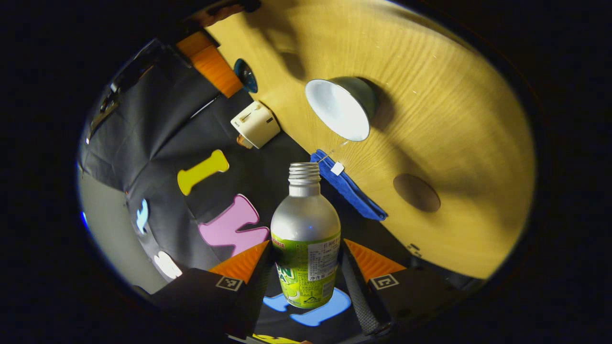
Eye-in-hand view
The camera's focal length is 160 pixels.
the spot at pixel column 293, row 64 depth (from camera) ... 6 in
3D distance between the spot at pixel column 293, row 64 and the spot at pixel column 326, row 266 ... 11 in
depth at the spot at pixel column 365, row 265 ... 3 in
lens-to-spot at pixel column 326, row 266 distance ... 4 in
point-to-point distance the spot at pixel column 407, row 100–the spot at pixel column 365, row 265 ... 6 in
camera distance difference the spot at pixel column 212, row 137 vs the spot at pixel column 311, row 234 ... 19 in
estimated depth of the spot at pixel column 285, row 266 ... 4 in
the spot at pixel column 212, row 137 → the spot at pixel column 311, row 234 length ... 27 in
